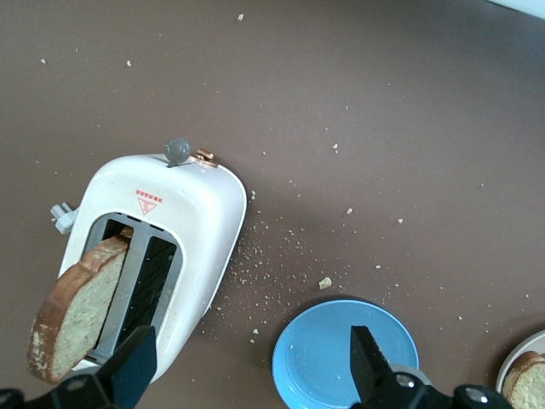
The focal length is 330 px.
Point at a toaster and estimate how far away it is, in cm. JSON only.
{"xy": [182, 202], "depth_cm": 28.4}
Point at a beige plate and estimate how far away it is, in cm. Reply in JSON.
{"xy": [524, 345], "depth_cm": 43.5}
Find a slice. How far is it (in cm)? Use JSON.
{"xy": [69, 321], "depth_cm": 24.3}
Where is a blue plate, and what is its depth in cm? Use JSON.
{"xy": [311, 358], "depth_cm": 46.9}
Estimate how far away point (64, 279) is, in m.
0.240
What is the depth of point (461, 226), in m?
0.433
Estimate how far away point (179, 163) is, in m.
0.303
